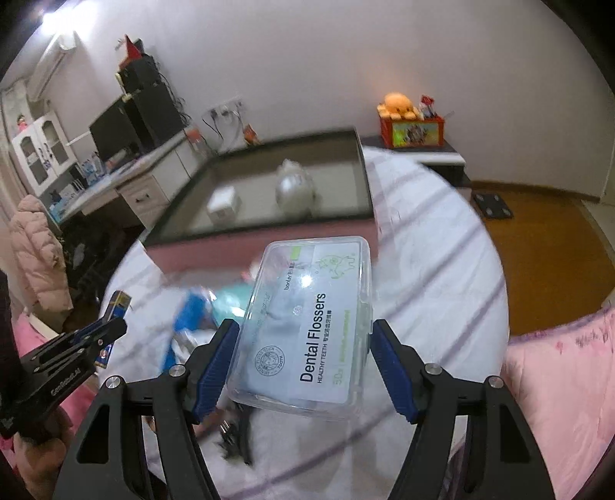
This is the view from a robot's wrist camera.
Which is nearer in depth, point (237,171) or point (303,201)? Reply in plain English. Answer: In this photo, of point (237,171) and point (303,201), the one closer to the camera is point (303,201).
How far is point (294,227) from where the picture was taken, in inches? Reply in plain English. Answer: Relative to the camera, point (294,227) sits at a depth of 8.2 inches.
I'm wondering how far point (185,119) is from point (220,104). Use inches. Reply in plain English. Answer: Going straight from point (220,104) to point (185,119) covers 10.0 inches.
